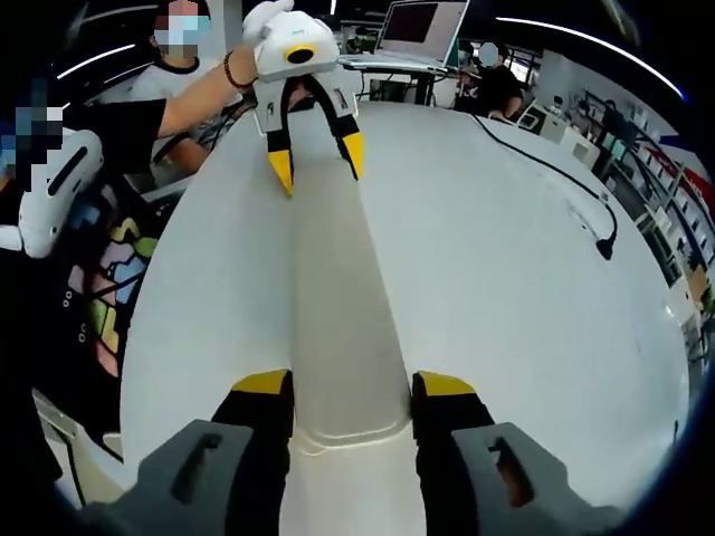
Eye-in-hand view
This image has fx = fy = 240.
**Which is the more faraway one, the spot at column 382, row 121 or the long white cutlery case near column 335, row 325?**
The spot at column 382, row 121.

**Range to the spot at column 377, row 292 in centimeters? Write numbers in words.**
Thirteen centimetres.

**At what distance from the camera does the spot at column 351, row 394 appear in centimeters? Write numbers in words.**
Ten centimetres.

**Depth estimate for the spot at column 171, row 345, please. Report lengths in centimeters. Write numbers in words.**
Thirteen centimetres.

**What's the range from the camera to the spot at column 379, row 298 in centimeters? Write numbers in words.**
Thirteen centimetres.

